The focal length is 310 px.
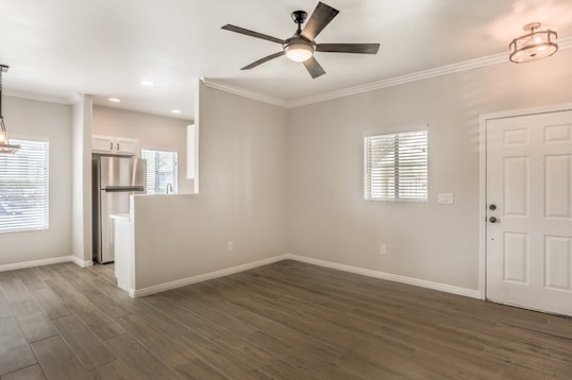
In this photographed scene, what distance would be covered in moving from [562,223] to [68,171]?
23.7ft

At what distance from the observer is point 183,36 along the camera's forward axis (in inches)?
123

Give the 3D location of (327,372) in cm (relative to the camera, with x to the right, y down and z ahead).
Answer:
(32, 135, 235)

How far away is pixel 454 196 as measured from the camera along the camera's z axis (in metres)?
3.84

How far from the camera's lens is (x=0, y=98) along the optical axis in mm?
4476

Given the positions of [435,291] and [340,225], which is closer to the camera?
[435,291]

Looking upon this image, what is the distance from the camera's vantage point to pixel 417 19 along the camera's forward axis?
271 cm

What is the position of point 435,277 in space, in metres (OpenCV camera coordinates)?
(1.95, 1.13, 4.02)

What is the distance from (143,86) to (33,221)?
296 cm

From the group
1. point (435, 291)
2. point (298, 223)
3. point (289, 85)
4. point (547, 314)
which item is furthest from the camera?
point (298, 223)

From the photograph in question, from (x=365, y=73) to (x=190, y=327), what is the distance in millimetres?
3651

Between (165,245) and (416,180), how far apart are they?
3.48 m

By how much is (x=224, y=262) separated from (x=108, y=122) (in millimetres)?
3779

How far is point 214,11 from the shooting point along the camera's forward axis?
8.66 feet

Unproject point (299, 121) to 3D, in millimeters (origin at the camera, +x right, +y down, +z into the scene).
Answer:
(250, -1249, 5610)

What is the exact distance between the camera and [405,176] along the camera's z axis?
169 inches

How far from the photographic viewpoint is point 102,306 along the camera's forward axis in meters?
3.65

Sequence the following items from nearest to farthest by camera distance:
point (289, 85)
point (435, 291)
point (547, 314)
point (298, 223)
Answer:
point (547, 314), point (435, 291), point (289, 85), point (298, 223)

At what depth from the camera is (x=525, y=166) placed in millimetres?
3339

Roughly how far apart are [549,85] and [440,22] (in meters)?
1.50

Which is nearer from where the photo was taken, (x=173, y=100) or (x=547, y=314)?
(x=547, y=314)

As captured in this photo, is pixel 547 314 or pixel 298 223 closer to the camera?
pixel 547 314

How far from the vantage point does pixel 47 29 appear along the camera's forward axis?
297 cm
